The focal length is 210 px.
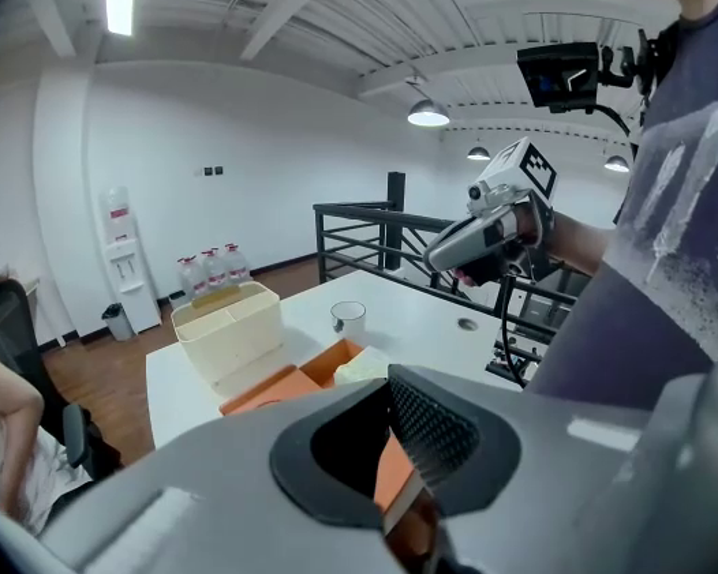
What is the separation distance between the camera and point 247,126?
1931 mm

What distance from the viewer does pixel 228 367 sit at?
1.244 ft

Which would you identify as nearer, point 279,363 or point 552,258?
point 552,258

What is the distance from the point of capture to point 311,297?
0.704 m

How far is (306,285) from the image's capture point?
8.646ft

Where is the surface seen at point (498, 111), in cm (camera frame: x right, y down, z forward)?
(234.4, -300.7, 232.8)

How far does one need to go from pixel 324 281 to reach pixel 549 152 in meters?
4.801

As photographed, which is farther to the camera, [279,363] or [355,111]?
[355,111]

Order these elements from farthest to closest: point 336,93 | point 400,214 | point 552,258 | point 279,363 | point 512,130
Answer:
point 512,130, point 336,93, point 400,214, point 279,363, point 552,258

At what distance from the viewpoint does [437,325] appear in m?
0.559

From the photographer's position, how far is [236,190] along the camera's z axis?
2159mm

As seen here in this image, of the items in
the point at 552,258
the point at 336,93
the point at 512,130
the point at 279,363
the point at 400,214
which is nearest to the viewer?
the point at 552,258

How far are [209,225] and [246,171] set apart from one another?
787 millimetres

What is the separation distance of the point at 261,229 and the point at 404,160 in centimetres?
311.3

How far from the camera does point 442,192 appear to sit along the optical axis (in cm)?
446.2

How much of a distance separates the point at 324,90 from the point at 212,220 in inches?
94.50

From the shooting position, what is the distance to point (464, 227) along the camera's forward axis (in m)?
0.212

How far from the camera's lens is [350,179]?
122.28 inches

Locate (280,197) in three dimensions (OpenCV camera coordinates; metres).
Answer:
(-1.066, -1.187, 2.536)

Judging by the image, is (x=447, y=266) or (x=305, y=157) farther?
(x=305, y=157)

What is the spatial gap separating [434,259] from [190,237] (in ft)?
8.905

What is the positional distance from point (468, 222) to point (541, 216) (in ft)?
0.278

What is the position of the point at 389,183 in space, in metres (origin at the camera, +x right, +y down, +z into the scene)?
(0.340, -1.193, 2.171)
